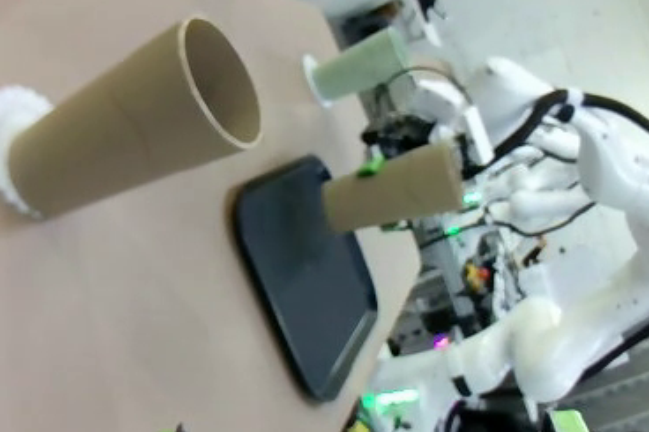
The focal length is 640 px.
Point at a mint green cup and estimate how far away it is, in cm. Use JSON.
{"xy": [369, 62], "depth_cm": 102.5}
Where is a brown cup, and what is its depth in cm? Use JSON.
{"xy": [173, 110], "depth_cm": 33.8}
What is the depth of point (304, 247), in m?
0.807
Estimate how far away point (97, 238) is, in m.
0.464
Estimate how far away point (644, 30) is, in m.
4.916
